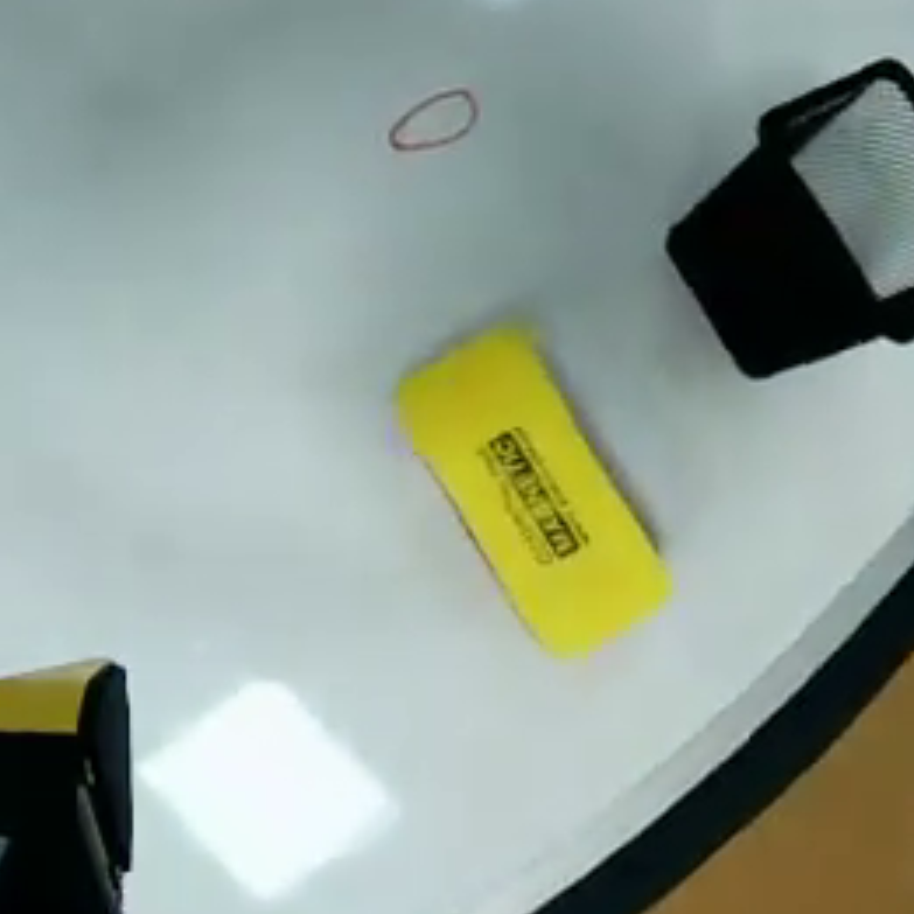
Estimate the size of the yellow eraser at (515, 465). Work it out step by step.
True size ≈ 11.1 cm
Opposite edges: (448, 351), (615, 634)
Apparent size = √((615 - 448)² + (634 - 351)²) = 329 px
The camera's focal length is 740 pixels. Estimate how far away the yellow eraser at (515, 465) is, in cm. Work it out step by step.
Distance from the camera = focal length · true size / apparent size = 740 · 11.1 / 329 = 25.0 cm
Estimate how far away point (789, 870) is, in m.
1.00
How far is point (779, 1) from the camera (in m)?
0.34
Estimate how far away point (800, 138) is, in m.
0.24
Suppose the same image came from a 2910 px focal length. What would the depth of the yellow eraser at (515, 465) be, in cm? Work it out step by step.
Distance from the camera = focal length · true size / apparent size = 2910 · 11.1 / 329 = 98.2 cm
